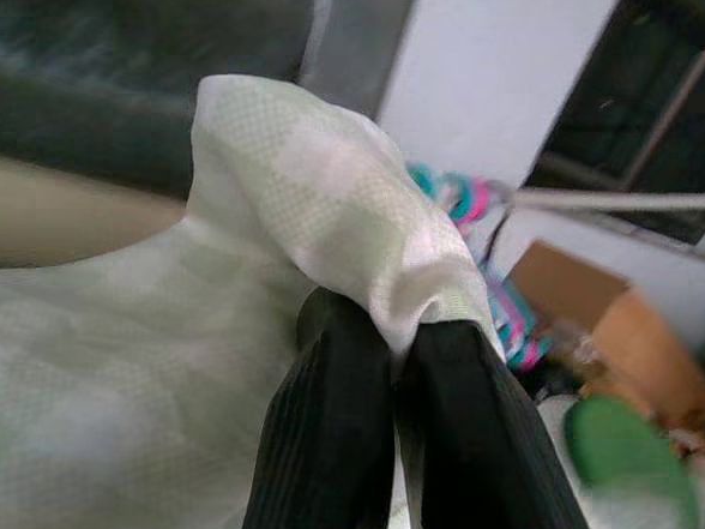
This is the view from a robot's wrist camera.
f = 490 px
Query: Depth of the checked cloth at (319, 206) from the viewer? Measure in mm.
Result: About 73 millimeters.
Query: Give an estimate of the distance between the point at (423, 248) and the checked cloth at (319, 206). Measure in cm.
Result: About 1.7 centimeters.
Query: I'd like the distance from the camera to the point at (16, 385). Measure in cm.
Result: About 7.9 centimeters.
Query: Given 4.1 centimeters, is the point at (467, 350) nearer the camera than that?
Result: Nope.
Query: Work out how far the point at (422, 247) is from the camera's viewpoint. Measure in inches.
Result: About 2.9 inches.
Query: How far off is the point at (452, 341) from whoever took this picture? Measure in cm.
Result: About 6.9 centimeters.
